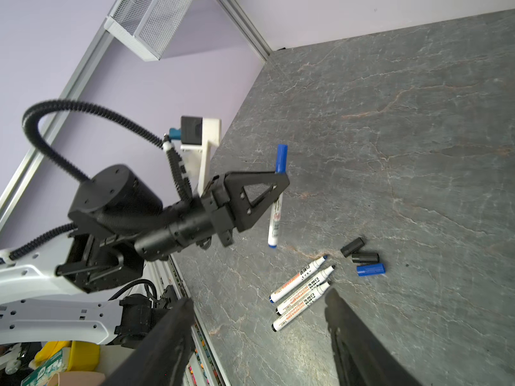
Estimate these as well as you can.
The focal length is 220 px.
The blue cap near (371, 270), as compared with the blue pen near (281, 160), is found further to the right in the image.
In image terms, the vertical direction the white pen near (309, 299) must move to reach the blue pen near (281, 160) is up.
Relative to the gripper, the white pen near (309, 299) is on the right.
